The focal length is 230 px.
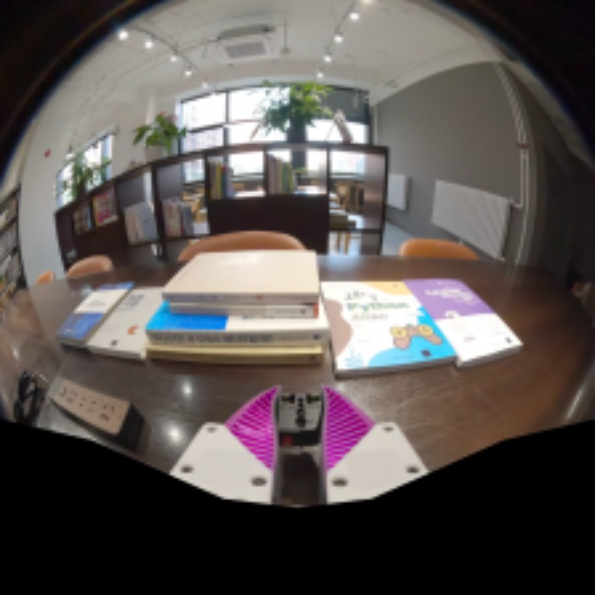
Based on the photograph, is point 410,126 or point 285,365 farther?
point 410,126

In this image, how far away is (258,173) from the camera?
4765 mm

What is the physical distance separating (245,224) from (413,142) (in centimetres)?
396.4

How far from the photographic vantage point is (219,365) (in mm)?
307

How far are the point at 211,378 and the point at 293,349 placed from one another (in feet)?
0.395

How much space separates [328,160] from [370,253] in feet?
2.651

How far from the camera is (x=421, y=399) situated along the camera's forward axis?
24.6cm

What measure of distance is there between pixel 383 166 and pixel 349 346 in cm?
144.8

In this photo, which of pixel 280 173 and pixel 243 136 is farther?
pixel 243 136

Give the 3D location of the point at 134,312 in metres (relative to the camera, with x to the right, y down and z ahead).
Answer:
(-0.339, 0.032, 0.392)

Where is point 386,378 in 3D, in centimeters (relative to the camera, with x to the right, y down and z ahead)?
(11.9, 11.0, 28.4)

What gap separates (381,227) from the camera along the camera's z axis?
4.931 ft

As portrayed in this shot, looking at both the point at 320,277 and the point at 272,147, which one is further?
the point at 272,147

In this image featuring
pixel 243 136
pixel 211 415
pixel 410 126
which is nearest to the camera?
pixel 211 415

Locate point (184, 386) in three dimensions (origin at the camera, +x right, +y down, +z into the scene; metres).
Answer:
(-0.152, 0.120, 0.268)

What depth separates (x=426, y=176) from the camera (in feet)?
10.365

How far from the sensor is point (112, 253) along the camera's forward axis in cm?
147.7

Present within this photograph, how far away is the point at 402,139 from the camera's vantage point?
11.705ft

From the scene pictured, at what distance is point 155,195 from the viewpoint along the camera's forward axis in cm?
129.0

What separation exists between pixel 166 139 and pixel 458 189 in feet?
11.176

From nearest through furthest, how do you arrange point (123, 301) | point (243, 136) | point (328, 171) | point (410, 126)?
point (123, 301)
point (328, 171)
point (410, 126)
point (243, 136)

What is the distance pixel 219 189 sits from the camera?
1.341 m

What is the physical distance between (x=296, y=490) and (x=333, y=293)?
0.359 m
